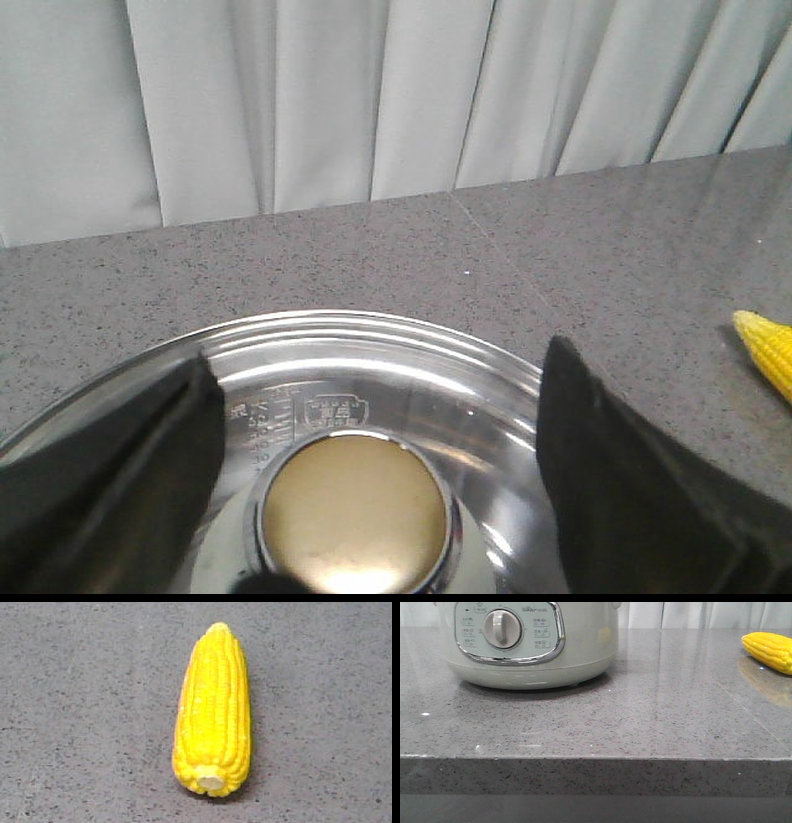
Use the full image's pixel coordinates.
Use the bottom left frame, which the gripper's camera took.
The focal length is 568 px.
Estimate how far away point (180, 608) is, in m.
0.548
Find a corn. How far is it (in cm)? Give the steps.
Location: (213, 712)
Edge pixels: (178, 706), (252, 713)
Size in the image = sqrt((252 - 178)^2 + (713 - 706)^2) = 74 px
Actual size: about 5.1 cm
Depth = focal length * actual size / size in the image = 568 * 5.1 / 74 = 39.1 cm
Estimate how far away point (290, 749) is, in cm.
42.2
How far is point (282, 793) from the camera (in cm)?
39.1
